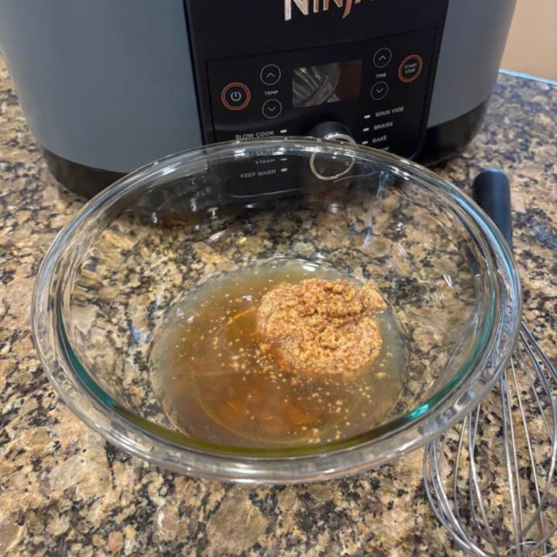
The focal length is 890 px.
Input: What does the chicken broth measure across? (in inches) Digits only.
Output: 5.4
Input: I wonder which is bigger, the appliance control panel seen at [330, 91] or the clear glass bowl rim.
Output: clear glass bowl rim
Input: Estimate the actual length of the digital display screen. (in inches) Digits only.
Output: 1.7
